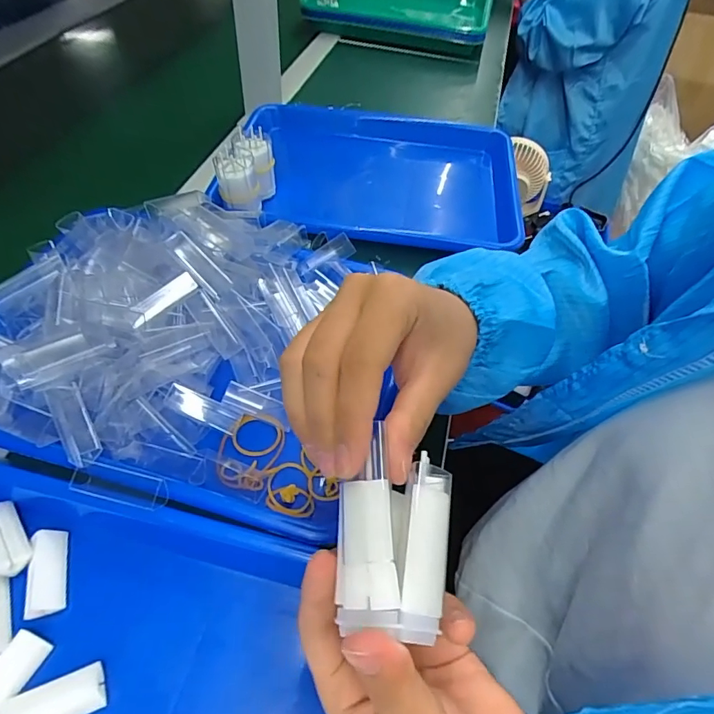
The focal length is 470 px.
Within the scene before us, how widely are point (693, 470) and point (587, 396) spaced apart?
8.0 cm

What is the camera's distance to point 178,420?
0.334 metres

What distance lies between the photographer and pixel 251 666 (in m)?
0.262

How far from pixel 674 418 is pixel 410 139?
0.514 meters

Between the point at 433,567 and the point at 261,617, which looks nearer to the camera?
the point at 433,567

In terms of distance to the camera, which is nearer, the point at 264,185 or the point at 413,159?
the point at 264,185

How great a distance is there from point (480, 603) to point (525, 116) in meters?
1.126

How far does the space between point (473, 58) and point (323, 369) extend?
852mm

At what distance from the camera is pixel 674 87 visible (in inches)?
53.71

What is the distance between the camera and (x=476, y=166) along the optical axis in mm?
628

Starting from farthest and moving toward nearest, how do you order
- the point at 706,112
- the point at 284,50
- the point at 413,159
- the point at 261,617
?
the point at 706,112 → the point at 284,50 → the point at 413,159 → the point at 261,617

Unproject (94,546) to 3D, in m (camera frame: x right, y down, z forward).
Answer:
(-0.162, 0.117, 0.294)

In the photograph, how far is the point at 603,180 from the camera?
48.09 inches

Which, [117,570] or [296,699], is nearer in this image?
[296,699]

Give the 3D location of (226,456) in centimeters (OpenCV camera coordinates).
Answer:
(-9.2, 6.9, 33.2)

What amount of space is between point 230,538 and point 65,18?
3.842 ft

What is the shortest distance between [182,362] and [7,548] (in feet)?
0.498

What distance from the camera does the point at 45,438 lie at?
12.07 inches

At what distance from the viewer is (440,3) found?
3.138ft

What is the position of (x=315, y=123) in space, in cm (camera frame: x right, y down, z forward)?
(-5.4, -30.3, 61.7)

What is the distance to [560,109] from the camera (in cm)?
109.5

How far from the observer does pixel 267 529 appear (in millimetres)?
287

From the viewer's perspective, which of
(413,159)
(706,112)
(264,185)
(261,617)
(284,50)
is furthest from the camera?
(706,112)
